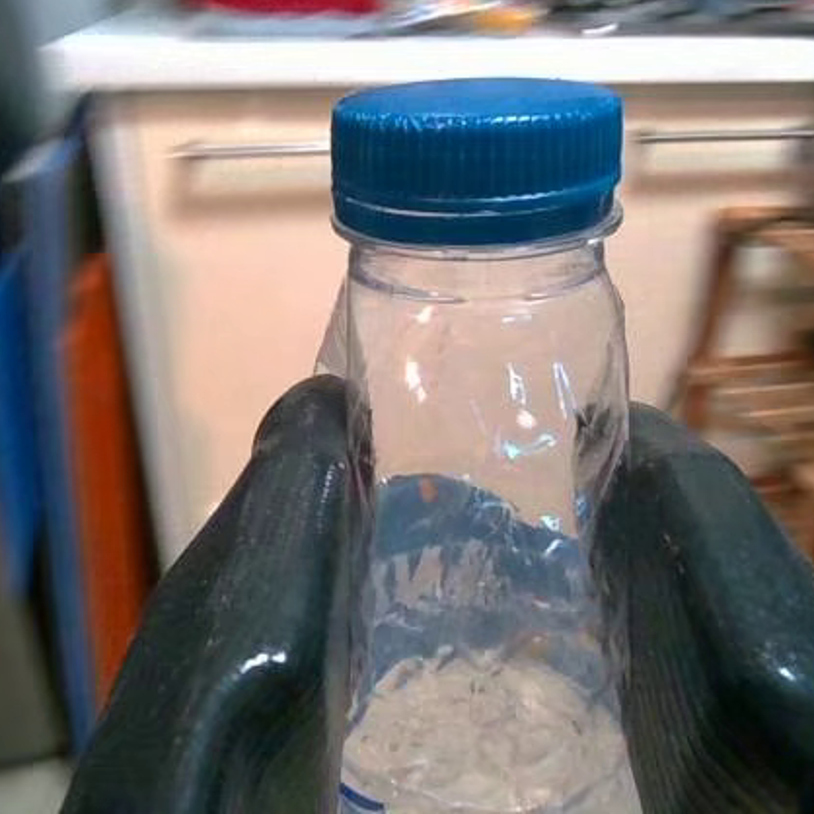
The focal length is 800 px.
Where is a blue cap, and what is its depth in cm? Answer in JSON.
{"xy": [476, 156], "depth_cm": 6.7}
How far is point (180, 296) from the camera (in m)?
0.740
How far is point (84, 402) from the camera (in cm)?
69.3
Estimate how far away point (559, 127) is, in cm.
6.9
